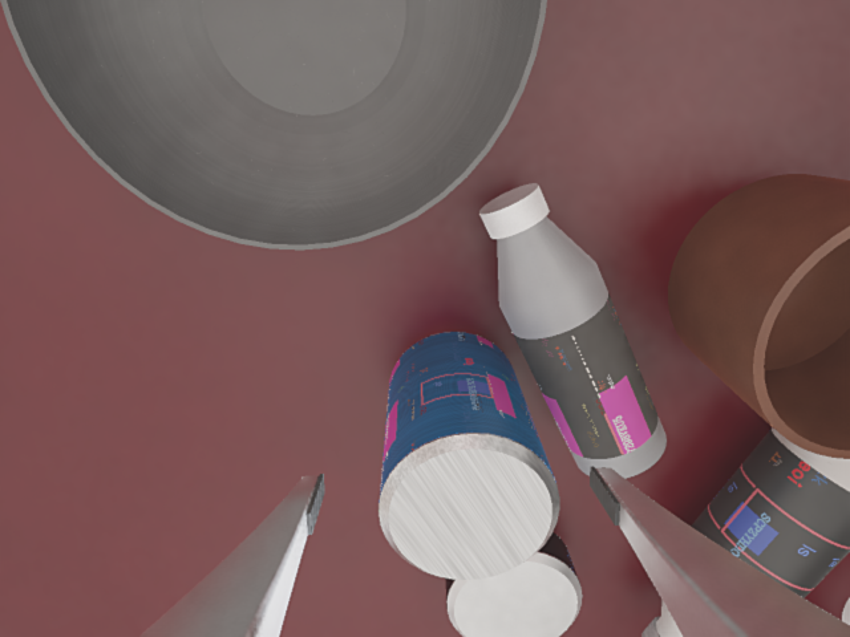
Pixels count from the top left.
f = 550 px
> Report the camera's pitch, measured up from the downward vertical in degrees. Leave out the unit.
21
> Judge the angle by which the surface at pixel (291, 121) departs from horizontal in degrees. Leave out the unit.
29
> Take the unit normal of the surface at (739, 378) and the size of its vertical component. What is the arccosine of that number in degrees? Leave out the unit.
89
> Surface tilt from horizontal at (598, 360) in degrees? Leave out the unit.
13
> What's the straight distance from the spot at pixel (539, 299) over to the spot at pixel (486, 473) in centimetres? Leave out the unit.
8.4
